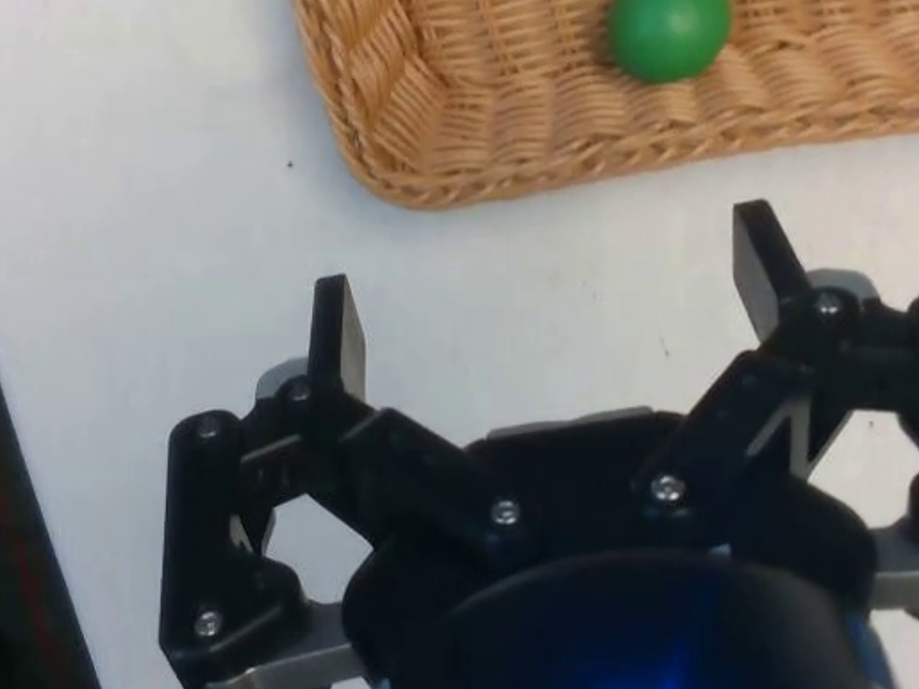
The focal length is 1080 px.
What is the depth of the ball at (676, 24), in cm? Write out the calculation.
True size ≈ 4.4 cm
Edges: (607, 24), (732, 24)
Size in pixels = 732 - 607 = 125 px
Depth = focal length · true size / size in pixels = 1080 · 4.4 / 125 = 38.0 cm
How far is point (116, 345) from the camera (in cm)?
53.6
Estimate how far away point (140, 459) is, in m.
0.563
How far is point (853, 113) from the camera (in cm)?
38.1
